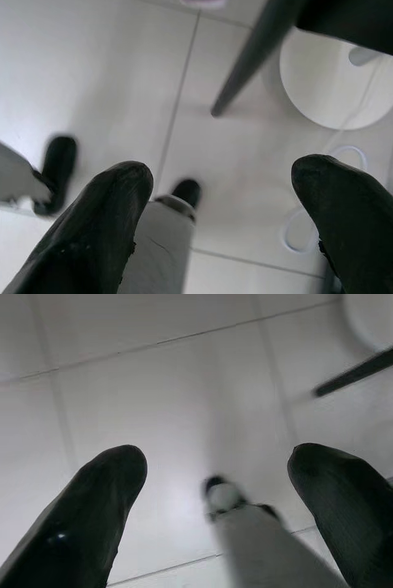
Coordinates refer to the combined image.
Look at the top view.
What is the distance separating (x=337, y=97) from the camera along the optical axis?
62.2 cm

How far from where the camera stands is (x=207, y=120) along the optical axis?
0.64 m

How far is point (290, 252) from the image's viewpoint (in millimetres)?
629

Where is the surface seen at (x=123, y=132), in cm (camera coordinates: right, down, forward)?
(-17.3, -3.5, 62.6)

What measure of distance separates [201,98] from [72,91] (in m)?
0.31

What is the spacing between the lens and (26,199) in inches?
24.36

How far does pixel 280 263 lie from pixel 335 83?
451 millimetres

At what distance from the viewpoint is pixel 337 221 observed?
3.03 inches

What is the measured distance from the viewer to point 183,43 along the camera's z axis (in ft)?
2.12

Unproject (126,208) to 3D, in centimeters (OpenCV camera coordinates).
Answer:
(-2.1, 1.8, 7.8)

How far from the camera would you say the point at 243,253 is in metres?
0.63

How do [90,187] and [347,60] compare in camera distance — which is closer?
[90,187]

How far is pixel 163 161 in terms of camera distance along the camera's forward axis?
62.7 cm

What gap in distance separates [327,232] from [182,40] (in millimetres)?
639

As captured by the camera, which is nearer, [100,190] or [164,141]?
[100,190]

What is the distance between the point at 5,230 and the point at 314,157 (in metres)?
0.72

